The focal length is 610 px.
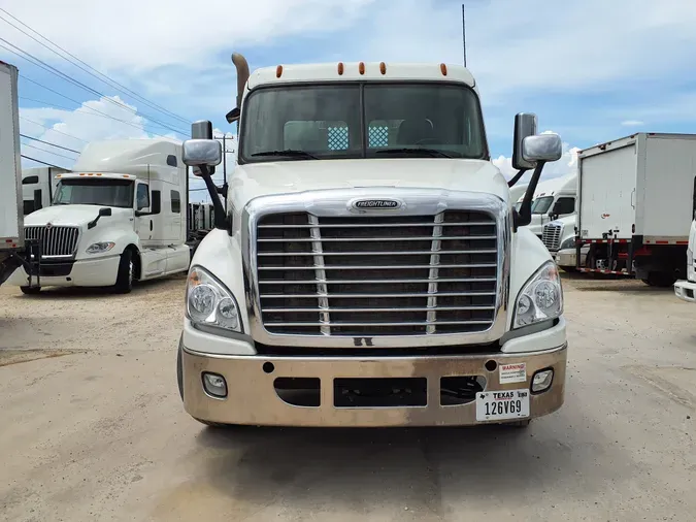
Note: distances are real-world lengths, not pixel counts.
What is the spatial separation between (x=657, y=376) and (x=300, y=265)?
4297mm

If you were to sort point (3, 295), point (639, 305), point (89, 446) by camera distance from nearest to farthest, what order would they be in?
point (89, 446) → point (639, 305) → point (3, 295)

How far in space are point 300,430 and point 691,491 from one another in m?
2.45

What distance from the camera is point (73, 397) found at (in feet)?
17.5

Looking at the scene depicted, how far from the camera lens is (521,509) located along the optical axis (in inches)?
126

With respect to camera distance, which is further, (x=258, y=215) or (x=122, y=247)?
(x=122, y=247)

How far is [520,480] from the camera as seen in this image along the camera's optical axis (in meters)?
3.57

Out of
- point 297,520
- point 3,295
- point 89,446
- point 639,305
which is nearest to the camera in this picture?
point 297,520

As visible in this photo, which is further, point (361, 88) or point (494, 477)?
point (361, 88)

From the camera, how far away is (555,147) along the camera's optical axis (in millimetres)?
3986

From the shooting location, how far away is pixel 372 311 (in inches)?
132

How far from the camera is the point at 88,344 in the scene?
25.5ft

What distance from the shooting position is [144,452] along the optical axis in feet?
13.3

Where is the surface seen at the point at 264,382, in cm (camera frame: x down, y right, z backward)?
(64, -44, -327)

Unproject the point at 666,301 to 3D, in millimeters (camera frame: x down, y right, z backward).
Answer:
(785, 6144, -11852)

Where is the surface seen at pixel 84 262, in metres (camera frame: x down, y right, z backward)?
(0.03, -5.25, -12.23)

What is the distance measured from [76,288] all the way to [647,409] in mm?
13033

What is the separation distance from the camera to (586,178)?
1551cm

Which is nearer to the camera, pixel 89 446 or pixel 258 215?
pixel 258 215

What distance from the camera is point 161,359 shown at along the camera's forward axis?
22.1ft

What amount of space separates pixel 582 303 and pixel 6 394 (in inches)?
377

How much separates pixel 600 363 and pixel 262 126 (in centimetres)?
430

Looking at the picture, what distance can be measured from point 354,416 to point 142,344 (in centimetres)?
514
